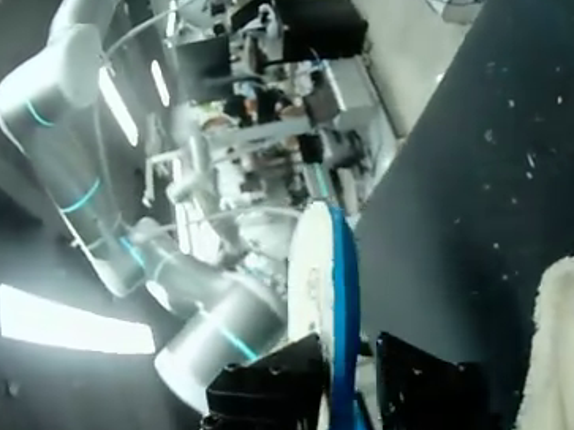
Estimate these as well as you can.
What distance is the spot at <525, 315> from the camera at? 0.6 feet
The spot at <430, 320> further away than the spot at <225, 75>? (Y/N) N
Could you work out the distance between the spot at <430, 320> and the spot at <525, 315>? 0.5 feet
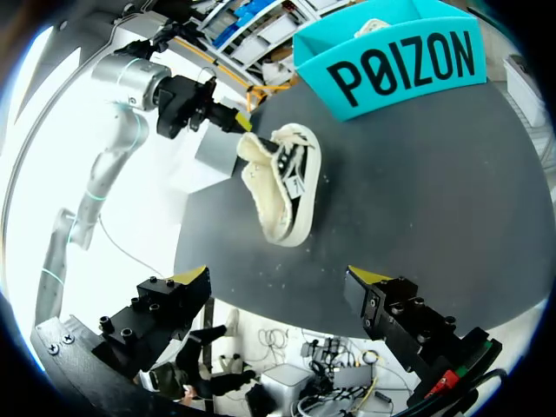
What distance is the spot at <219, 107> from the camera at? 0.9 feet
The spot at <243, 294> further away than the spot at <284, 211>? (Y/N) Y
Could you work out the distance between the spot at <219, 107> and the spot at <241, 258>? 1.1 feet
